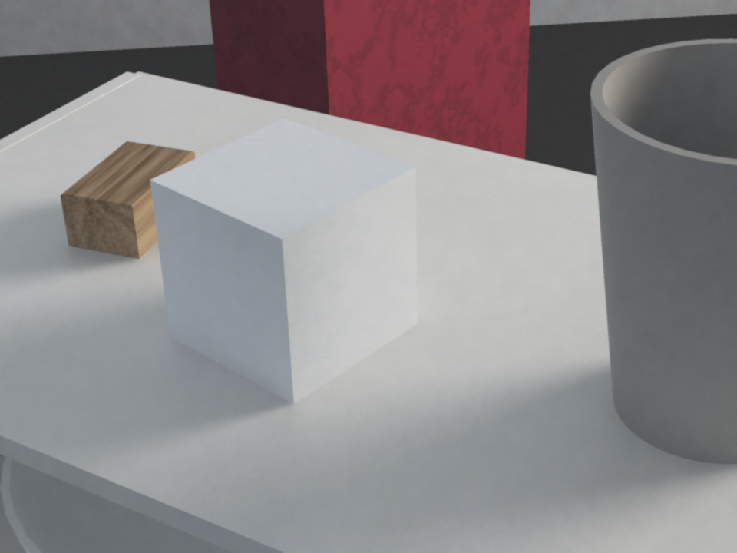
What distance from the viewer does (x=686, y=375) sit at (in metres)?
0.346

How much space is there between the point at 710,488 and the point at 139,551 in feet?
0.839

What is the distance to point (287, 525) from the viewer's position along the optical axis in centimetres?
34.5

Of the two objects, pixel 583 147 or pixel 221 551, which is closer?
pixel 221 551

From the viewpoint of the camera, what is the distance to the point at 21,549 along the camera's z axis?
0.536 metres

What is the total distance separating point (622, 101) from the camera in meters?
0.359

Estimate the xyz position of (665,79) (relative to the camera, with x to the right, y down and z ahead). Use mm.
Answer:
(82, -54, 367)

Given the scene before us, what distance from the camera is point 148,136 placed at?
1.802 feet

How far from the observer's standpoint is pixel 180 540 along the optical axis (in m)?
0.532

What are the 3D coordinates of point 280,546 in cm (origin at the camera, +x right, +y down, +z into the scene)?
(-2.2, 6.8, 33.8)

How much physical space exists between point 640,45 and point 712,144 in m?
3.151

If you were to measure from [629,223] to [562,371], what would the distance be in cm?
7.9

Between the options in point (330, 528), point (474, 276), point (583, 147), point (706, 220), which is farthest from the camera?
point (583, 147)

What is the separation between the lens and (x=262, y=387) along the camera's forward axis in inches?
15.63

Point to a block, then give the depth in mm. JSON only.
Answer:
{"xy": [119, 200], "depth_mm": 456}

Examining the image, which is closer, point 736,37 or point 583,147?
point 583,147

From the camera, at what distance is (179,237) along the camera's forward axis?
1.296 feet

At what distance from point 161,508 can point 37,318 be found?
105 millimetres
